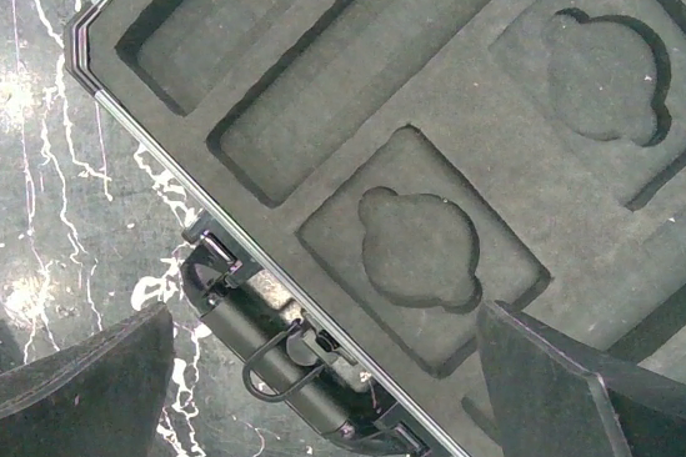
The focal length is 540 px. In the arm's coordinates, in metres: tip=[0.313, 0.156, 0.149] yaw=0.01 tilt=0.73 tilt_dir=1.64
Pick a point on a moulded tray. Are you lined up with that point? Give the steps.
Moulded tray: pixel (485, 117)
Spot straight below the gripper: (337, 254)
Error right in the image ≈ 0.060 m
Error up in the image ≈ 0.056 m
Image right, in the arm's axes = (cos(yaw), sin(yaw)) = (cos(0.01), sin(0.01)) = (1.000, 0.010)
Image up, in the arm's axes = (-sin(yaw), cos(yaw)) = (-0.010, 1.000)
Move = error right × image right + error up × image up = 0.060 × (1.000, 0.010) + 0.056 × (-0.010, 1.000) = (0.059, 0.057) m
Target = tip + move = (0.313, 0.156) + (0.059, 0.057) = (0.372, 0.213) m
Distance to move = √(0.059² + 0.057²) = 0.082 m
Lined up (within 0.02 m)? 0.082 ≥ 0.02, so no
